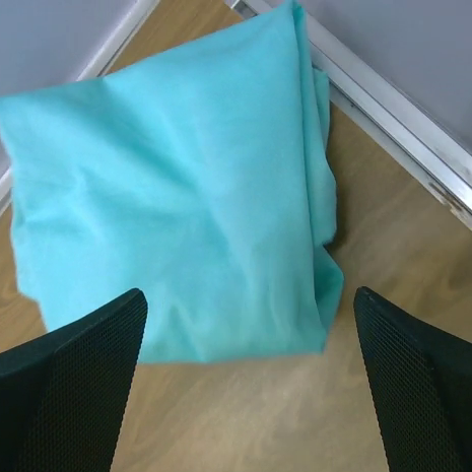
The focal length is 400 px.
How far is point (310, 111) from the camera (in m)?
0.222
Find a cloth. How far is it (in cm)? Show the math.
Position in the image: (174, 178)
Edges: (153, 56), (200, 361)
Apparent size = sqrt((200 - 153)^2 + (361 - 56)^2) = 309 px
Physical size: about 19.7 cm
Depth = focal length * physical size / apparent size = 400 * 19.7 / 309 = 25.5 cm
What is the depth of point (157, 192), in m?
0.258
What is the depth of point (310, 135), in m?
0.219
